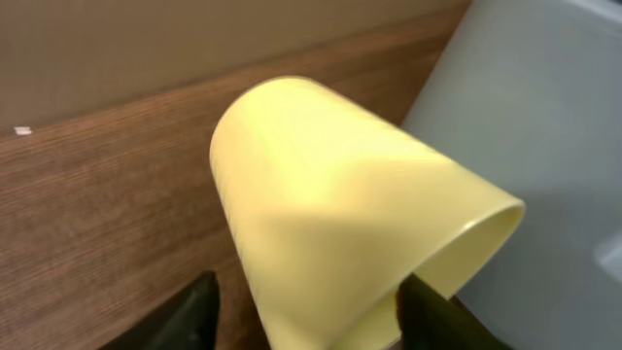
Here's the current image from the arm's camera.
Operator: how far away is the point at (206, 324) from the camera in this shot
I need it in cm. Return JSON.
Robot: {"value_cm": 8.4}
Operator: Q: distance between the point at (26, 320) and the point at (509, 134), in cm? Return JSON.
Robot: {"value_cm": 16.5}
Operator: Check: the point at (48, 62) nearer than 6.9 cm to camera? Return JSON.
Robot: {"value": false}
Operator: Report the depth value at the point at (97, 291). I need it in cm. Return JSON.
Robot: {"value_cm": 11.0}
